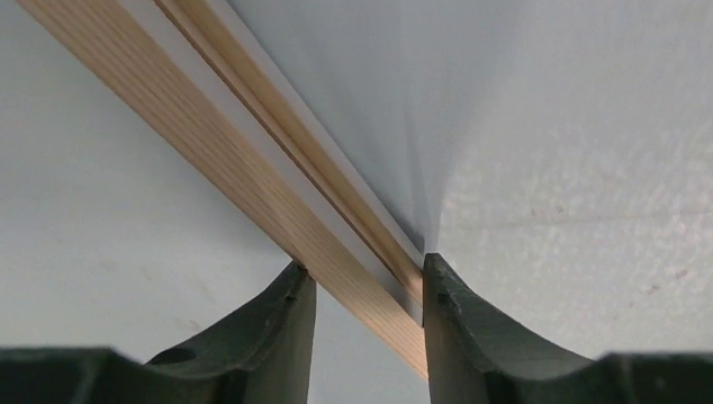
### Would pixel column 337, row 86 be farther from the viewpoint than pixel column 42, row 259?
No

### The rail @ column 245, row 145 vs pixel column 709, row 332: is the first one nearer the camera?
Yes

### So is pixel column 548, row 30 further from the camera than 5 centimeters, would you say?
Yes

